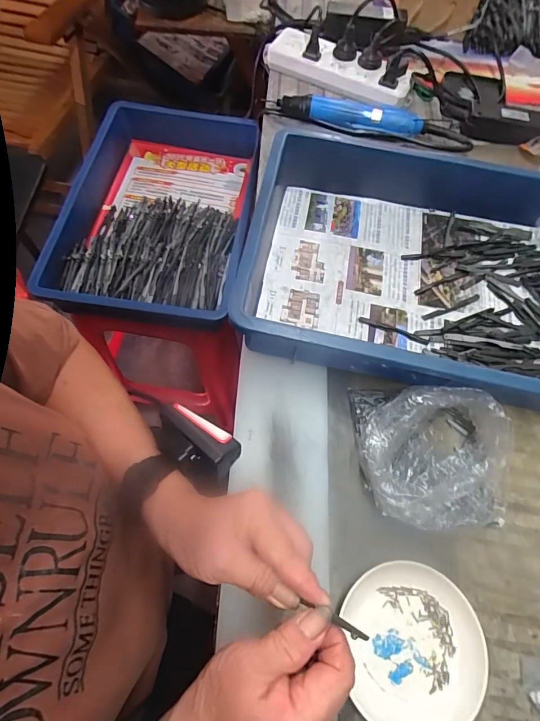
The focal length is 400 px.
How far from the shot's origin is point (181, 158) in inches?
30.75

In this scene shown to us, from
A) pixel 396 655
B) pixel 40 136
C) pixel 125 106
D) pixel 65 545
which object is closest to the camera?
pixel 65 545

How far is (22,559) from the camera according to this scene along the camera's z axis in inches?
8.99

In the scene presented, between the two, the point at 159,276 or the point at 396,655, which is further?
the point at 159,276

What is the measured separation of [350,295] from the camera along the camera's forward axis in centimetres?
46.1

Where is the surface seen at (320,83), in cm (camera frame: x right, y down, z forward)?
(7.9, -43.2, 62.1)

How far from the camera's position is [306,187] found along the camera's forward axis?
0.528 meters

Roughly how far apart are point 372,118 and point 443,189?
0.542 feet

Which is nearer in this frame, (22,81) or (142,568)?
(142,568)

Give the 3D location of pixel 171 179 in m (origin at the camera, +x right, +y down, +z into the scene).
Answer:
(-0.188, -0.344, 0.753)

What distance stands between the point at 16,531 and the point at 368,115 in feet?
2.070

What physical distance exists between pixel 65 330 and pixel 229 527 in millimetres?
211

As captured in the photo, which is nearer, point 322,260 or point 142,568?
point 142,568

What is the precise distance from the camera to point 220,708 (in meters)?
0.219

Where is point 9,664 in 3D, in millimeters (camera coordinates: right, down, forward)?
(-136, 158, 207)

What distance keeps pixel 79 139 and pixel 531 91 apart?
1.118 m

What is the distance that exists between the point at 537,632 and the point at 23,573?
0.405 metres

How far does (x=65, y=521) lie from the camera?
25.7cm

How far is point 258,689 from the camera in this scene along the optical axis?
218 mm

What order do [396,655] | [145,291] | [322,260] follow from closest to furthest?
1. [396,655]
2. [322,260]
3. [145,291]

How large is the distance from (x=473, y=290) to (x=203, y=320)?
351 millimetres

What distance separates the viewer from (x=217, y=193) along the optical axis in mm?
750

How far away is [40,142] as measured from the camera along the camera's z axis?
1.118 meters
